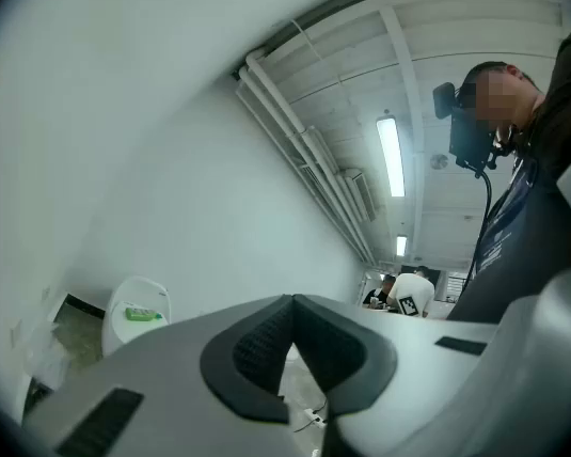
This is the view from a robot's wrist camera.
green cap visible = No
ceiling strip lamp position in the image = (x=390, y=156)
